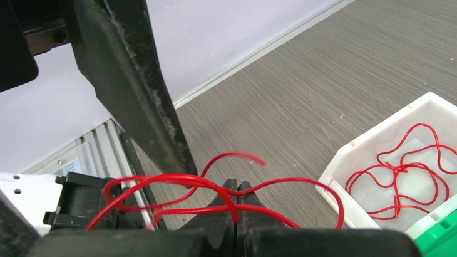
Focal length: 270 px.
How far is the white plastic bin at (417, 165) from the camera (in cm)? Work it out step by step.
Physical size ≈ 12.3 cm
Edge pixels: (385, 120), (450, 212)
Apparent size = √((450 − 385)² + (212 − 120)²) = 113 px
Depth = focal length × physical size ÷ apparent size = 270 × 12.3 ÷ 113 = 29.4 cm
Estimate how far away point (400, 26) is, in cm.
52.9
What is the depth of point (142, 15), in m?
0.082
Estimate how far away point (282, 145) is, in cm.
44.6
